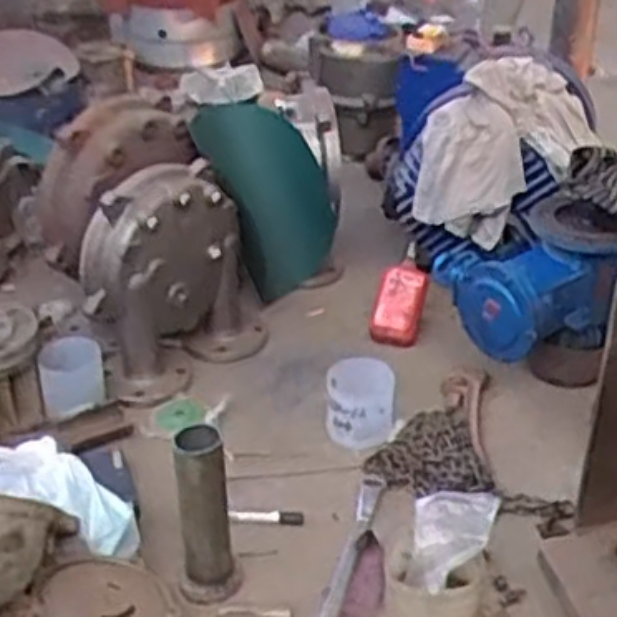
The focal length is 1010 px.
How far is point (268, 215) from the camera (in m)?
1.61
